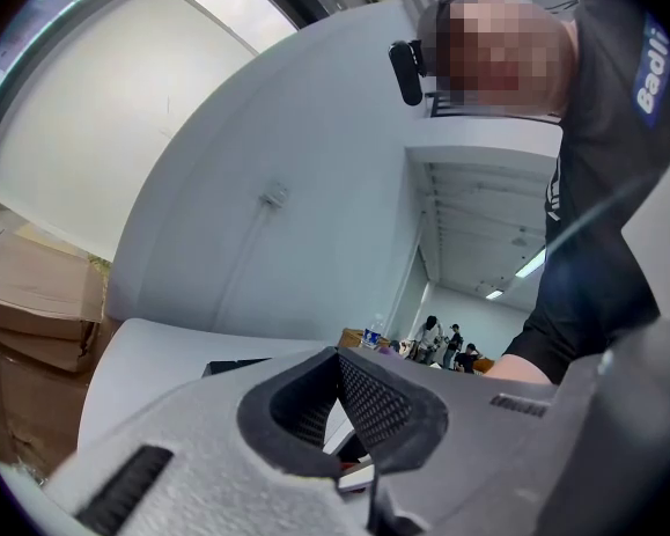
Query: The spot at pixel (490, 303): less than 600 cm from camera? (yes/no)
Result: yes
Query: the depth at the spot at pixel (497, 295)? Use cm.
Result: 338.8 cm
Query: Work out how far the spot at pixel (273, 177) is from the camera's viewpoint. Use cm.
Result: 55.5 cm
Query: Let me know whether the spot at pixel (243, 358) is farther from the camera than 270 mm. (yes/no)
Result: yes
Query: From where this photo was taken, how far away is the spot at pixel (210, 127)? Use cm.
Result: 34.1 cm
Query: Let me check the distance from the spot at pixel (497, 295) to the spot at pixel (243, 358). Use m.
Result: 5.206 m
